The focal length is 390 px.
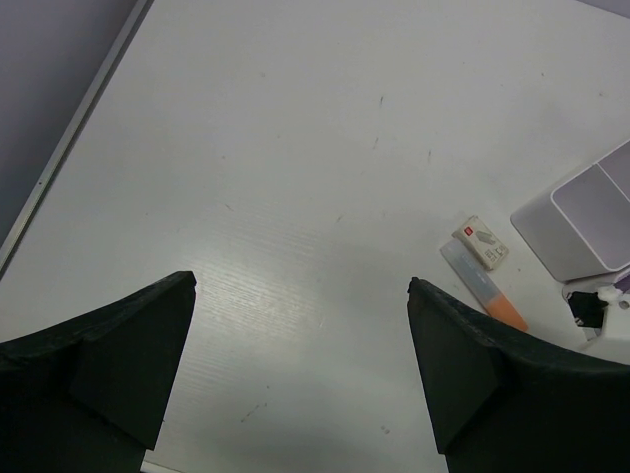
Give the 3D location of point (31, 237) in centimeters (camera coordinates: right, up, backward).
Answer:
(-27.6, -0.1, -37.8)

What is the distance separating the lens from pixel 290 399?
36.4 cm

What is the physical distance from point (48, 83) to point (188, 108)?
146mm

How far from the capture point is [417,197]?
0.44 metres

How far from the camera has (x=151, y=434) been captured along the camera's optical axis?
113 mm

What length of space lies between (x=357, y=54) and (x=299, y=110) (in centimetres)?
10.9

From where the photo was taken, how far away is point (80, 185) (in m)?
0.40

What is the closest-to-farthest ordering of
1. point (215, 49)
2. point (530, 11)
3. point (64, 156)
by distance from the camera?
point (64, 156), point (215, 49), point (530, 11)

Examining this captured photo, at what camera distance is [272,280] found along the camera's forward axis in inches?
15.48

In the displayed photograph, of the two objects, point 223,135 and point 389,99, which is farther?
point 389,99

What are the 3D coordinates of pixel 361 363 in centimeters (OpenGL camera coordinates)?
(4.5, -12.4, -38.0)

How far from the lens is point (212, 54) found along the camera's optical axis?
1.499 feet

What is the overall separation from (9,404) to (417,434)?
0.38 metres

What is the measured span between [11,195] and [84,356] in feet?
1.38

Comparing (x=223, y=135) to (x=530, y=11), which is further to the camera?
(x=530, y=11)

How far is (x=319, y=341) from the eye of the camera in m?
0.38

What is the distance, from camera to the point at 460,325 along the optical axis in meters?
0.10
